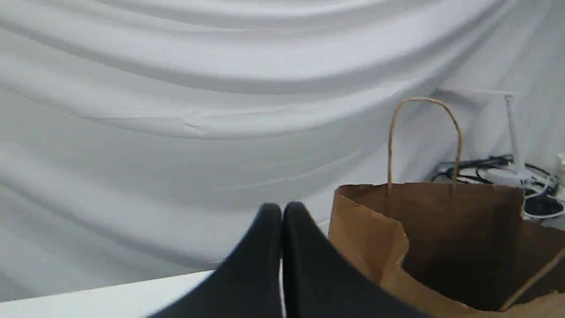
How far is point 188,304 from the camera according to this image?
0.064 metres

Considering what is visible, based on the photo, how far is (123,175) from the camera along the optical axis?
1.029 meters

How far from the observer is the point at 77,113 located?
93.1 centimetres

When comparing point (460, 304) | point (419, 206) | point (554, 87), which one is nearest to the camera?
point (460, 304)

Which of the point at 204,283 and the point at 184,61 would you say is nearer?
the point at 204,283

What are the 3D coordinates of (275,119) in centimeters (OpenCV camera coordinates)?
(-0.8, -4.6, 112.2)

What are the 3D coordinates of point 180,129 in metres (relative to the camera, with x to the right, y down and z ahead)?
(-0.251, -0.016, 1.029)

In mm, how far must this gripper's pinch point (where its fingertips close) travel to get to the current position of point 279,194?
1161

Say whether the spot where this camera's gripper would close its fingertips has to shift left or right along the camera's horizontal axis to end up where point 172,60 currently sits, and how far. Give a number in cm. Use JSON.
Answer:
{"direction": "left", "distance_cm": 25.6}

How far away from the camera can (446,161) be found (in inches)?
60.78

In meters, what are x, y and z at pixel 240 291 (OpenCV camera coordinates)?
(-0.006, 0.027, 0.069)

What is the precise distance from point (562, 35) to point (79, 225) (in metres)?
1.743

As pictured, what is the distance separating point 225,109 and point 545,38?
1.224 m

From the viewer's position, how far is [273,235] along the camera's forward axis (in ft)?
0.308

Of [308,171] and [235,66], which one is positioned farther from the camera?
[308,171]

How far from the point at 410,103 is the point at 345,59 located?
1.201 feet

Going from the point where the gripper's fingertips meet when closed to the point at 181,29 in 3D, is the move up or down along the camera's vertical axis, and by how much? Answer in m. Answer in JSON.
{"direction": "up", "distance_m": 0.283}

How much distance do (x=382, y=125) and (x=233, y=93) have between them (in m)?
0.526

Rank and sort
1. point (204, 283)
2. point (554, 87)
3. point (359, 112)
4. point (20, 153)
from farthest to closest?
point (554, 87)
point (359, 112)
point (20, 153)
point (204, 283)

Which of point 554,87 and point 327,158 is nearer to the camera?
point 327,158

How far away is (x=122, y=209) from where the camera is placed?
3.482ft

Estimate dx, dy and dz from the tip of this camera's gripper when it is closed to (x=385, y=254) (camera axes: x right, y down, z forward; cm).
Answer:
(9.3, 7.5, 23.2)

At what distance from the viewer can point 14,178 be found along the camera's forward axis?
93.6 centimetres

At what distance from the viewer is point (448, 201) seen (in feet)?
1.393

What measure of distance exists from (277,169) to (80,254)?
588 millimetres

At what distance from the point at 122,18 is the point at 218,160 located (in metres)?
0.435

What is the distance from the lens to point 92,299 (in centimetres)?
60.8
